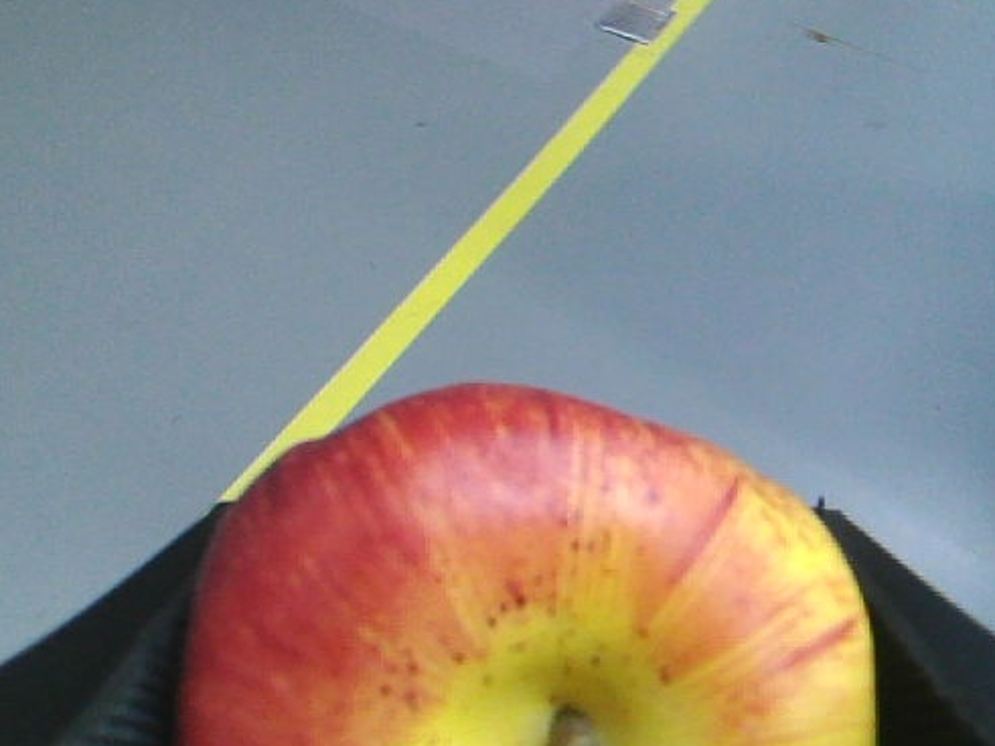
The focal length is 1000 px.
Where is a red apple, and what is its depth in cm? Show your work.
Pixel: (501, 613)
Edge pixels: (193, 615), (864, 615)
Apparent span = 864 − 193 = 671 px
Actual span ≈ 6.3 cm
Depth = focal length × actual span / apparent span = 1000 × 6.3 / 671 = 9.4 cm
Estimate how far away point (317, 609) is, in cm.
8.9
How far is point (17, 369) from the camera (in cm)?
143.2
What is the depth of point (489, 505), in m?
0.092
